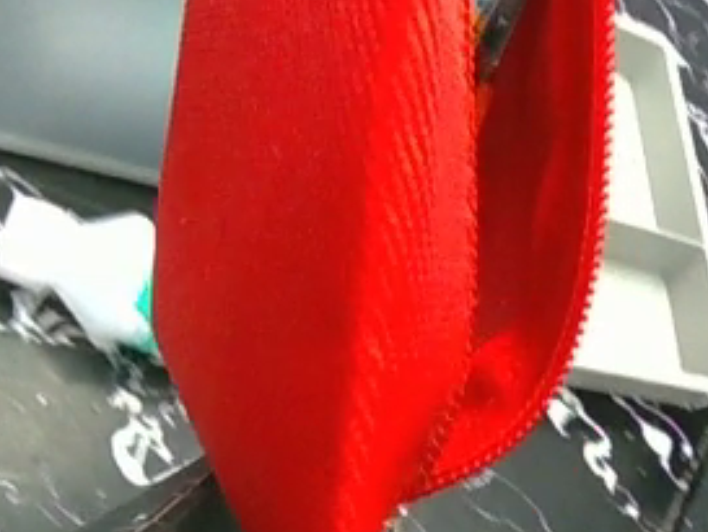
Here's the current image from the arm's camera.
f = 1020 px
farther target (the spot at (32, 398), the spot at (299, 390)):
spot at (32, 398)
camera range to the spot at (265, 336) (cm):
10.1
the spot at (84, 471) camera distance (cm):
36.4
the spot at (499, 473) range from camera (cm):
43.9
camera depth of the spot at (76, 471) (cm):
36.4
the spot at (19, 522) depth (from camera) (cm):
34.7
direct distance the spot at (299, 390)–the spot at (84, 471) (cm):
28.8
